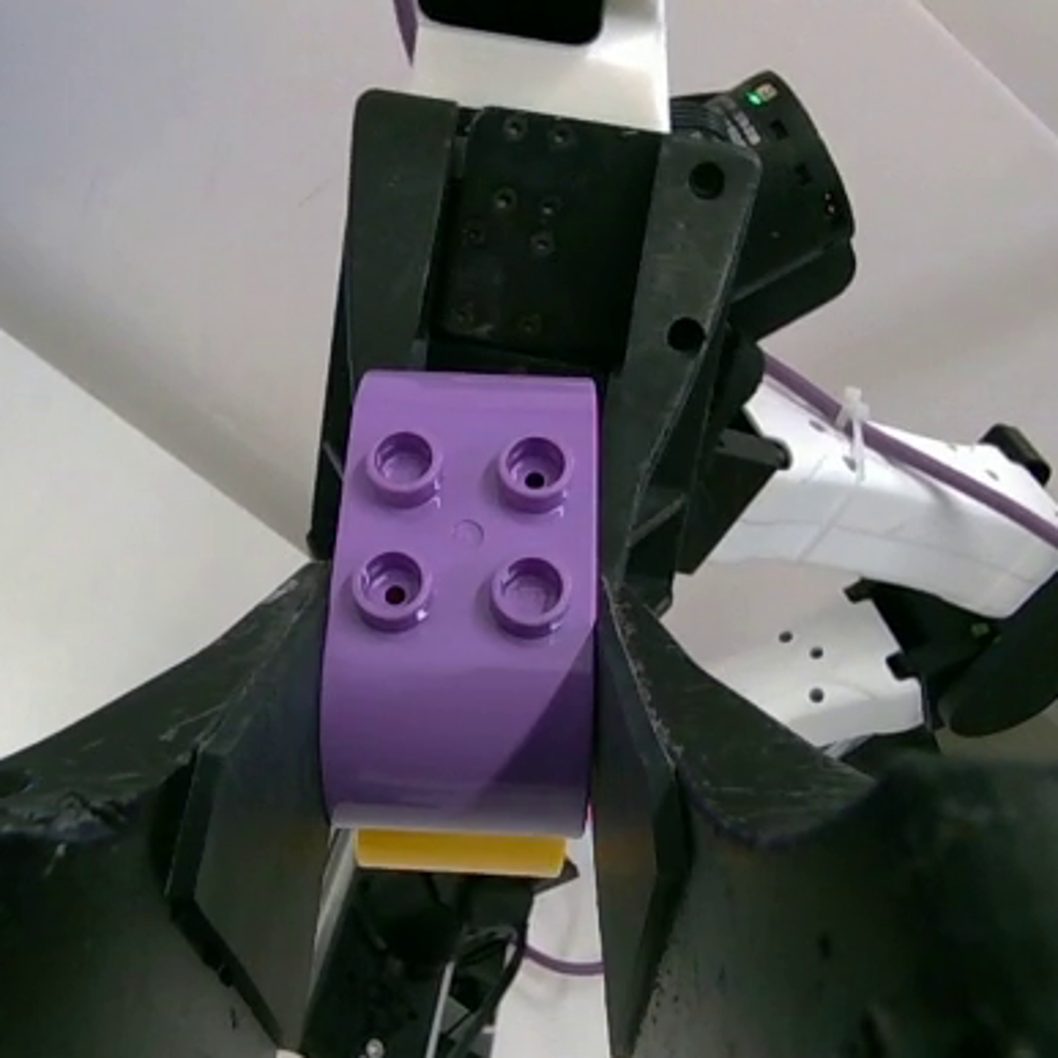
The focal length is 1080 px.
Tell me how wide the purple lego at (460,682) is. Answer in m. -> 0.031m.
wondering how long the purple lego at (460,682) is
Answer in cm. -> 5.7cm.
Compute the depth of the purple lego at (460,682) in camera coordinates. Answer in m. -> 0.125m.
